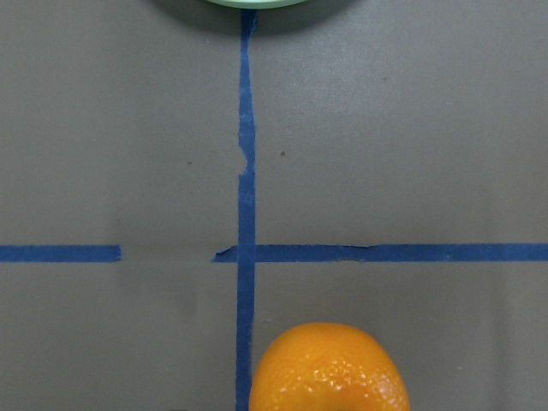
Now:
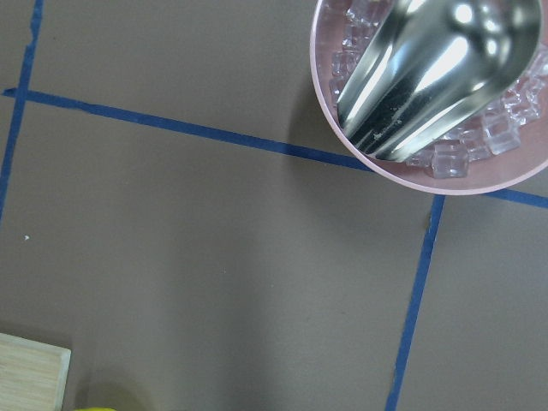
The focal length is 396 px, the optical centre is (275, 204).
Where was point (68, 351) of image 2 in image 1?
out of view
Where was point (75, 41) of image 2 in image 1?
[321, 152]
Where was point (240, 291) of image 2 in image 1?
out of view
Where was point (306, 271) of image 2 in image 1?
out of view
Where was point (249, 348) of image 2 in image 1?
out of view
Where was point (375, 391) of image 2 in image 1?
out of view
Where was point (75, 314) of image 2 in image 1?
out of view
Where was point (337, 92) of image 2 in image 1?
out of view
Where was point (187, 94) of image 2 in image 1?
[524, 198]
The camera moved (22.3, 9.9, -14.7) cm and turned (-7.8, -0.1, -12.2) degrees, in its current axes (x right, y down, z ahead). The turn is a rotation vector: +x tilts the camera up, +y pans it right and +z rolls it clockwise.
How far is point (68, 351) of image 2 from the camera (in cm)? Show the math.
Same point in image 1: out of view, so can't triangulate
Depth by eye ~ 38.0 cm
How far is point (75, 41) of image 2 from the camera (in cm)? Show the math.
Same point in image 1: (321, 152)
Lens distortion: small
Corrected for the turn = (321, 152) rotated by (7.8, 0.1, 12.2) degrees = (339, 108)
Parallax in x = 339 - 75 = 264 px
Pixels from centre = 339 - 275 = 64 px
Depth = (focal length * move right - pixels from centre * move ahead) / parallax = (396 * 22.3 - 64 * (-14.7)) / 264 = (8830.8 - (-940.8)) / 264 = 9771.6 / 264 = 37.0 cm
